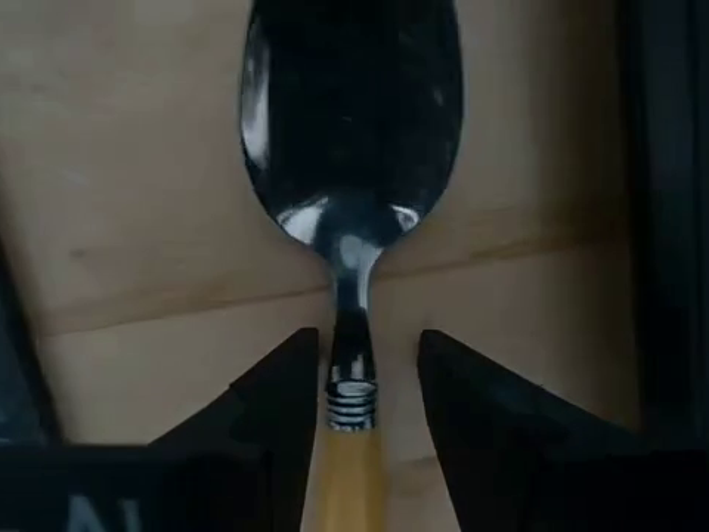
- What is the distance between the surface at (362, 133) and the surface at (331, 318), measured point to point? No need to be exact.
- 0.04 m
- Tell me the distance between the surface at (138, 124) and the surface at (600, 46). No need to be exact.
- I get 0.10 m.
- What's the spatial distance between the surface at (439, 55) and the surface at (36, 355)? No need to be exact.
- They're about 0.11 m apart.
